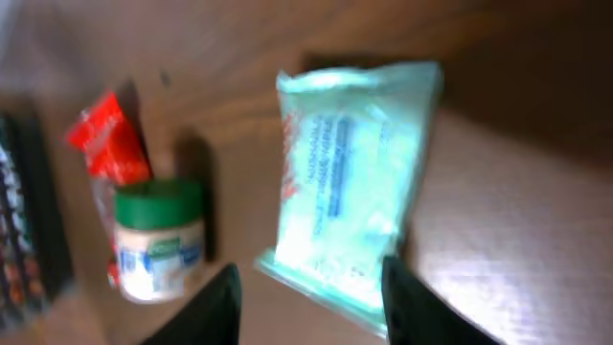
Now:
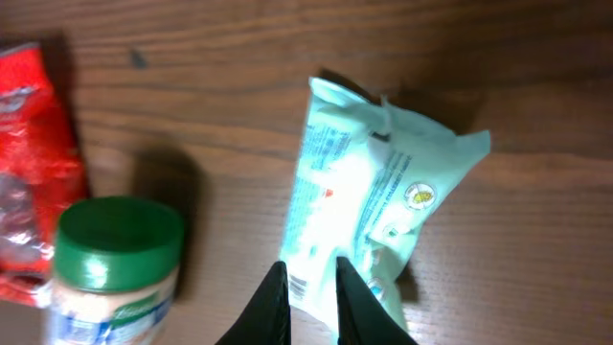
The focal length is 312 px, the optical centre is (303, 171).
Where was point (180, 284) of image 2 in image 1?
[210, 248]
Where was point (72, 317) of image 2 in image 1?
[124, 252]
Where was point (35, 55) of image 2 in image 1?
[113, 97]
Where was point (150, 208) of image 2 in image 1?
[183, 182]
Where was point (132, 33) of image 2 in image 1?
[162, 64]
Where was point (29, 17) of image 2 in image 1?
[116, 79]
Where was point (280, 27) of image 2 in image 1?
[233, 20]
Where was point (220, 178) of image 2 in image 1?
[222, 147]
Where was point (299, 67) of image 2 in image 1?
[249, 42]
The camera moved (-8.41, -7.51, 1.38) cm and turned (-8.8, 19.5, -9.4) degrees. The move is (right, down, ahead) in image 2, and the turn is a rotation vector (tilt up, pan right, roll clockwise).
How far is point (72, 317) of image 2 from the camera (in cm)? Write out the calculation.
Same point in image 1: (124, 252)
Lens distortion: small
Corrected for the turn = (124, 252) rotated by (8.8, -19.5, 9.4) degrees = (-64, 171)
Disparity in y = 171 - 317 = -146 px
Pixels from centre = 171 - 171 = 0 px
Depth = (focal length * move down - pixels from centre * move ahead) / disparity = (312 * (-7.51) - 0 * 1.38) / (-146) = (-2343.12 - 0) / (-146) = -2343.12 / (-146) = 16.0 cm
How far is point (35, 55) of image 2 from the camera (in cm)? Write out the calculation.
Same point in image 1: (113, 97)
Lens distortion: small
Corrected for the turn = (113, 97) rotated by (8.8, -19.5, 9.4) degrees = (-75, -49)
Disparity in x = -75 - 35 = -110 px
Pixels from centre = -75 - 303 = -378 px
Depth = (focal length * move right - pixels from centre * move ahead) / disparity = (312 * (-8.41) - (-378) * 1.38) / (-110) = (-2623.92 - (-521.64)) / (-110) = -2102.28 / (-110) = 19.1 cm
